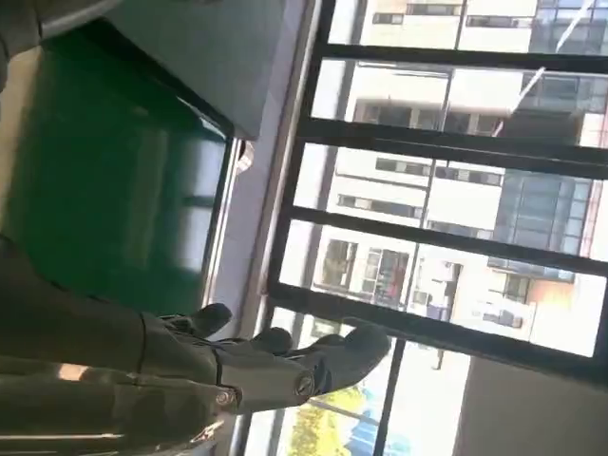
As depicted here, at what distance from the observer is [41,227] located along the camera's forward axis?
1.273ft

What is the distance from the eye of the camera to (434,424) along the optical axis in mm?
2058

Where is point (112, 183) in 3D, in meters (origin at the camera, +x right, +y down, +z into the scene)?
(-0.228, -0.052, 0.472)

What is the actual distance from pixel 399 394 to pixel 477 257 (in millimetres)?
817

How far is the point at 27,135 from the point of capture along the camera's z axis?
1.182ft

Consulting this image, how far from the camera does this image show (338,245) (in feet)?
7.956

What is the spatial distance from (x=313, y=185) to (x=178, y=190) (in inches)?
77.51

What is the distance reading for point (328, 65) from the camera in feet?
8.862

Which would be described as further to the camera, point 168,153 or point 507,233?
point 507,233

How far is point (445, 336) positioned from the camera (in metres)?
2.141

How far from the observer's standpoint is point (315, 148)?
2.588 metres

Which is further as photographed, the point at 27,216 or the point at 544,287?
the point at 544,287

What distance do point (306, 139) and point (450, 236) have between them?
1.041m

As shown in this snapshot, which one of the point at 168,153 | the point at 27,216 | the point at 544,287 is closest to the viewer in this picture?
the point at 27,216

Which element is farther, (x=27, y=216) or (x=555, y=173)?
(x=555, y=173)

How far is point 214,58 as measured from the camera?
0.523m

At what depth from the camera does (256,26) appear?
621 mm

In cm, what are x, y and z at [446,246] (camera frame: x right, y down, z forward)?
(75.5, 10.0, 225.6)

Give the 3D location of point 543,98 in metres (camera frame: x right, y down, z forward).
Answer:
(1.269, -0.690, 2.262)

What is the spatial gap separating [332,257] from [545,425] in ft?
4.119

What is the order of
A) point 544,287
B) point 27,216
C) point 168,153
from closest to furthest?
point 27,216 → point 168,153 → point 544,287

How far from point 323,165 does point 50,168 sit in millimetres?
2218

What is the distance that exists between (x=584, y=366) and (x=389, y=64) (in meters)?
1.912
